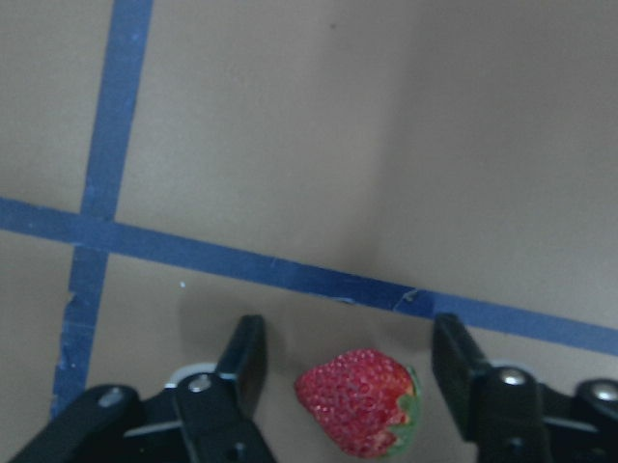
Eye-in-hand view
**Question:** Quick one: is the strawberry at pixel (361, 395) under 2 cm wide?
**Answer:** no

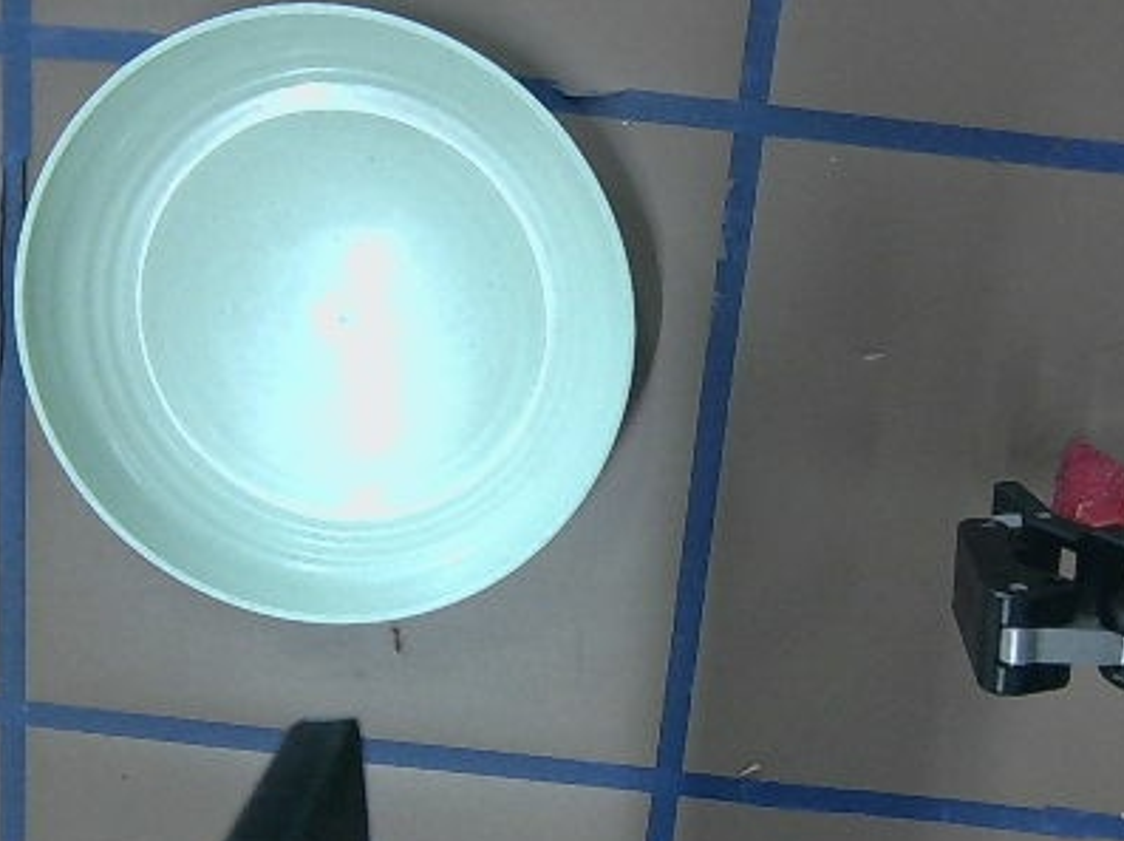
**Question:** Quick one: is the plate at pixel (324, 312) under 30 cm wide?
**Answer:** yes

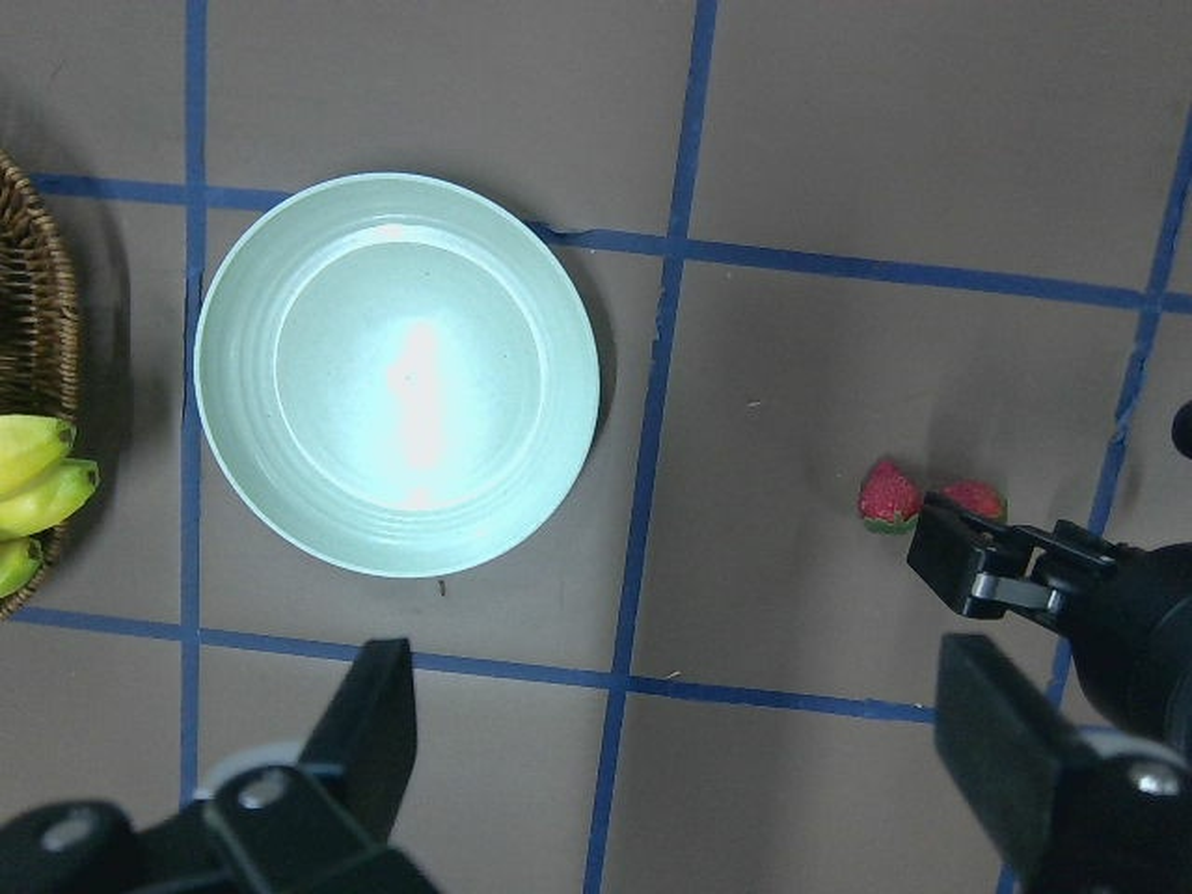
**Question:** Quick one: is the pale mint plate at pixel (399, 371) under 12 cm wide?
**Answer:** no

